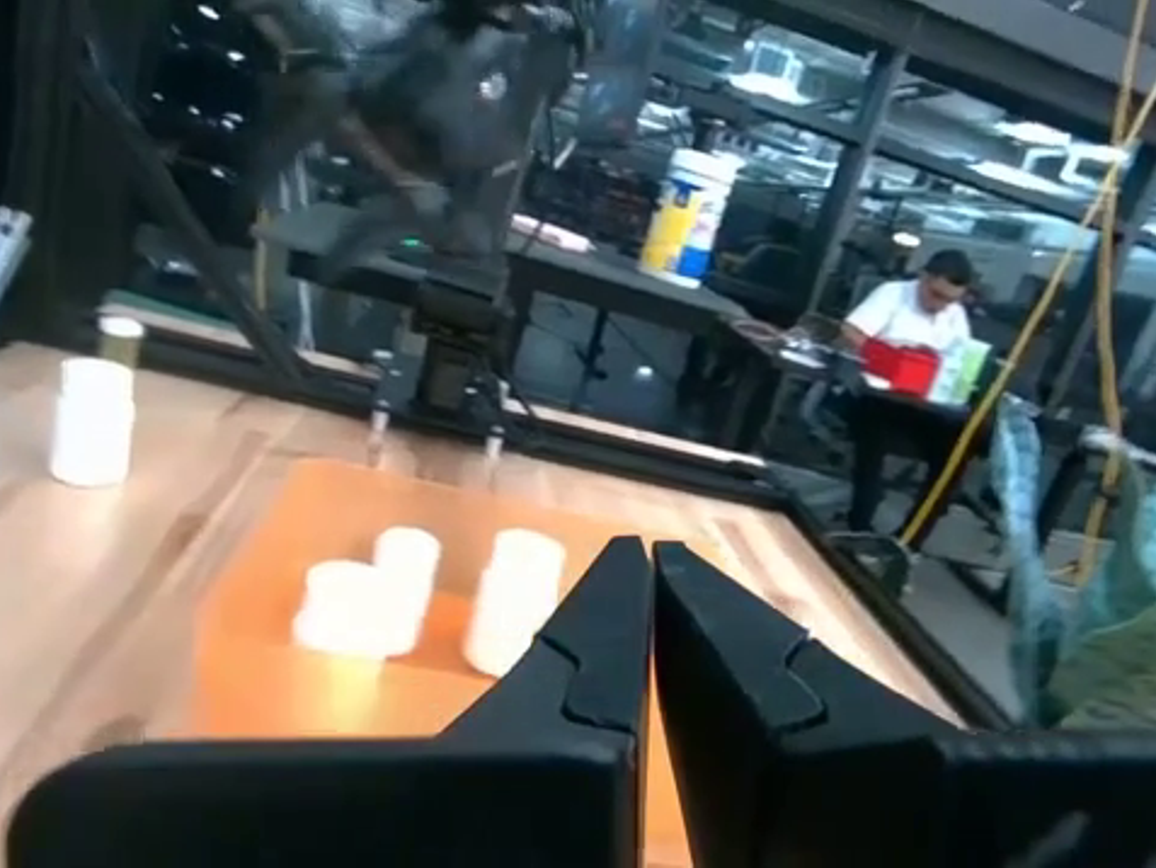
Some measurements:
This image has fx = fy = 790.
What's the biggest dimension of the bottle at [93, 415], in millimetres? ~78 mm
If I'm looking through this camera, how far away is the bottle at [93, 415], in millimetres? ~469 mm
